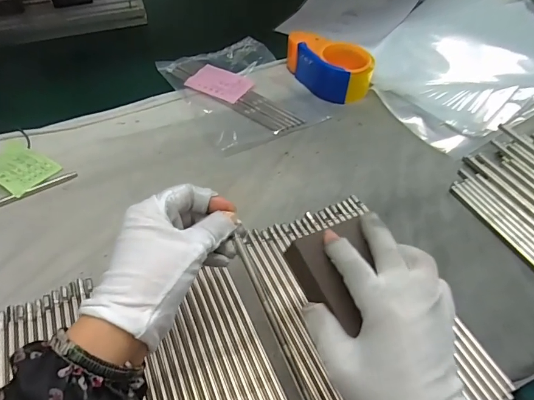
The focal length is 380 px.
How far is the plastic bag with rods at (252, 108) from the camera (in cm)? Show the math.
Endpoints: (155, 63), (337, 108)
Actual size ~ 29.4 cm
Size in the image = sqrt((337 - 155)**2 + (108 - 63)**2) = 187 px
Distance = focal length * actual size / size in the image = 380 * 29.4 / 187 = 59.7 cm
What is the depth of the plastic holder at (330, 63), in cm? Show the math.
Endpoints: (286, 58), (371, 80)
Actual size ~ 13.8 cm
Size in the image = sqrt((371 - 286)**2 + (80 - 58)**2) = 88 px
Distance = focal length * actual size / size in the image = 380 * 13.8 / 88 = 59.6 cm
